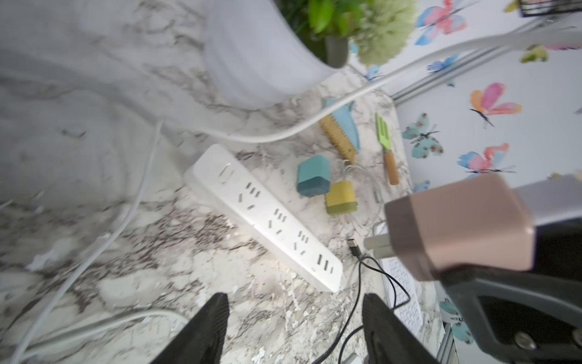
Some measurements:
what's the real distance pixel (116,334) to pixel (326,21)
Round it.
24 cm

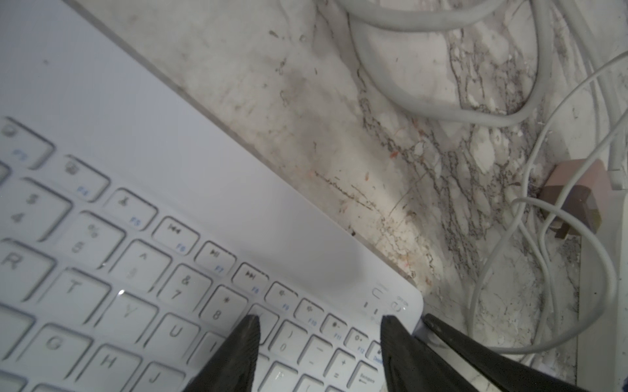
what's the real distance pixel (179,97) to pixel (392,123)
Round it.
10 cm

